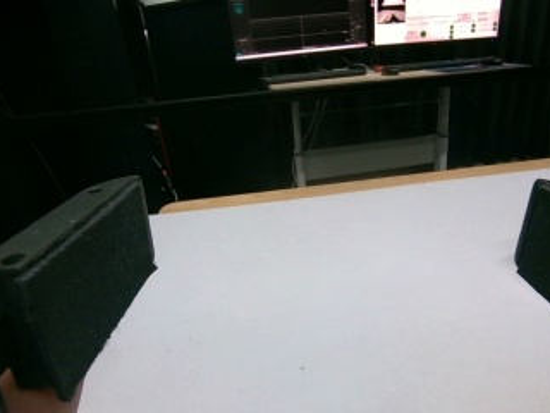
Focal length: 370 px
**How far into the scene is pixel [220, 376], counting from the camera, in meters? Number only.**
0.26

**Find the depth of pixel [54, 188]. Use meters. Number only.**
1.39

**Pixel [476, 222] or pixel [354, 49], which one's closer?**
pixel [476, 222]

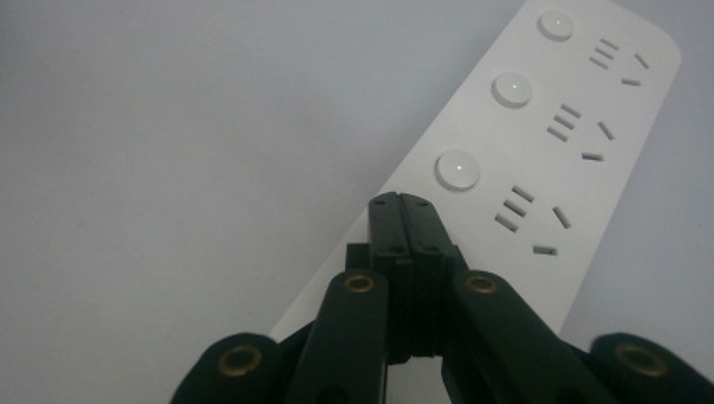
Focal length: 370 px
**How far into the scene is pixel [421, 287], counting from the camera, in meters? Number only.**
0.07

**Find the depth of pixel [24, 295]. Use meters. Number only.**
0.13

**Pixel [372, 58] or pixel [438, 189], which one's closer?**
pixel [438, 189]

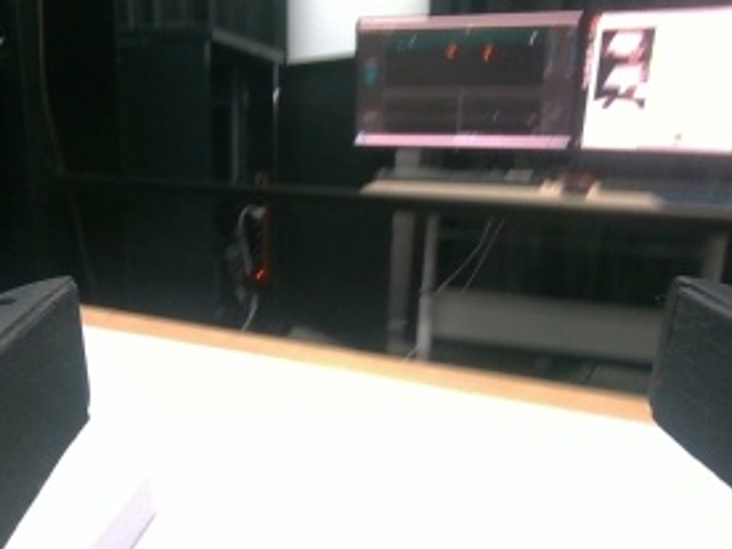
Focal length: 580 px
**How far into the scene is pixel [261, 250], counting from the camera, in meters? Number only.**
2.40

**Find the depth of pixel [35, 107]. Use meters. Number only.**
1.43

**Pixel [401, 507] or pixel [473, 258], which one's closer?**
pixel [401, 507]

